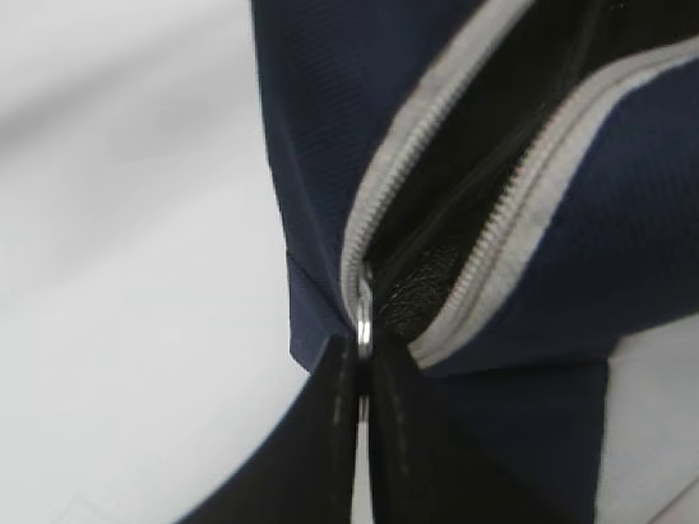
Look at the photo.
Prompt: Please give distance of the surface at x=120, y=207 from the surface at x=218, y=513. Answer in millimeters. Roughly is fine.
Response: 337

Prompt: Depth estimate for the surface at x=63, y=56, please. Answer in millimeters. Roughly is fine.
Response: 510

Prompt: Tell me how far into the scene the surface at x=120, y=207 sits, measured from the camera. Answer in millimeters. Roughly is fine.
Response: 376

